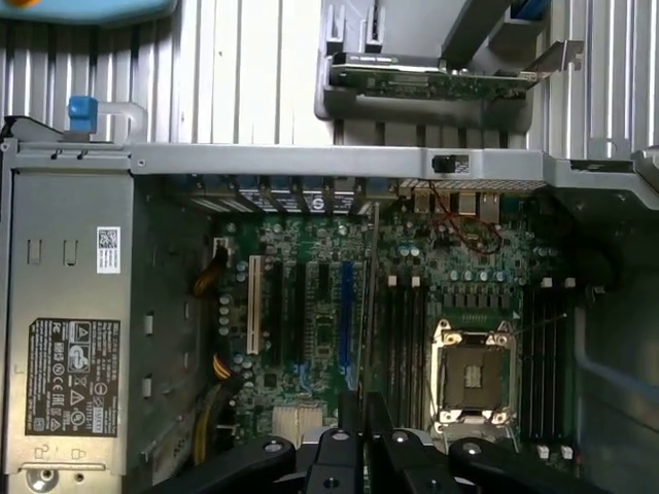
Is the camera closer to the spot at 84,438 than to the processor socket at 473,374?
yes
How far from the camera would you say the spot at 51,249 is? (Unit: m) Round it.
~0.22 m
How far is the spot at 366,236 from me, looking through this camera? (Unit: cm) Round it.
~37 cm
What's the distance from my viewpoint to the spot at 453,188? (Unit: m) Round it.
~0.34 m
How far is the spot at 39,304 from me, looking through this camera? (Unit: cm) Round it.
~22 cm
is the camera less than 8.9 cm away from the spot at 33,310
no
